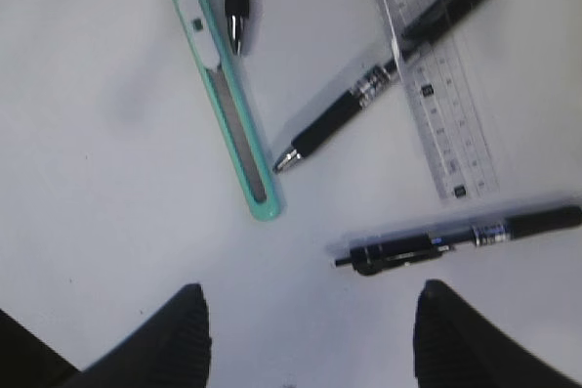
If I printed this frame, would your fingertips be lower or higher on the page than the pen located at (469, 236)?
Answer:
Lower.
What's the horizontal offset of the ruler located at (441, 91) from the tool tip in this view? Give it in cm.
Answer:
6.7 cm right.
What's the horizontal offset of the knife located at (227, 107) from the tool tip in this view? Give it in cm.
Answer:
3.8 cm left.
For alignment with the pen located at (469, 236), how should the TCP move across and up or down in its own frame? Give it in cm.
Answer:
8.6 cm right; 5.1 cm down.
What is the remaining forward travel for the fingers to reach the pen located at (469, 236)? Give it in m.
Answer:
0.120 m.
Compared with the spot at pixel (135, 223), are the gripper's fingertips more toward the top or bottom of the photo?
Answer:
Bottom.
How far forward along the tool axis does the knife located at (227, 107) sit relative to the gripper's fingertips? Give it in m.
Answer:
0.131 m.
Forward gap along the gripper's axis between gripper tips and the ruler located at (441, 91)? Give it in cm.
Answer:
13.4 cm.
